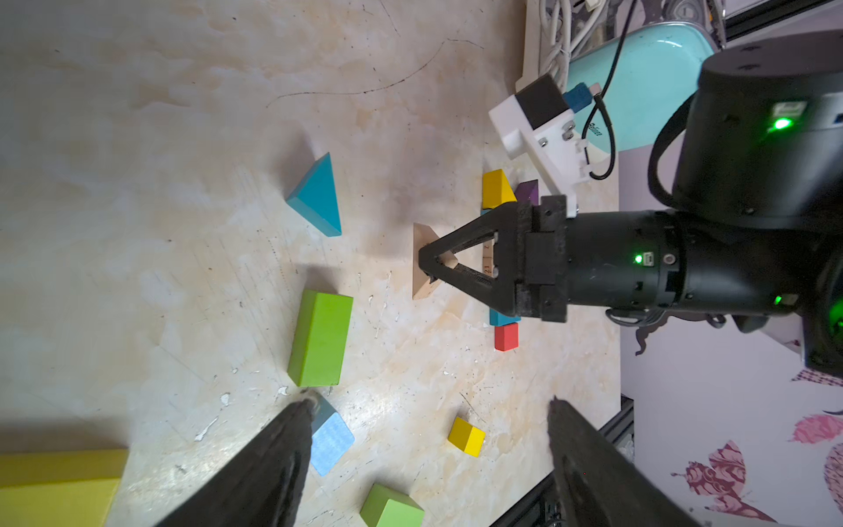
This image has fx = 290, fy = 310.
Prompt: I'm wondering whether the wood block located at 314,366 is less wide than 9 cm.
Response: yes

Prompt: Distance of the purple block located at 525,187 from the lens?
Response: 40.3 cm

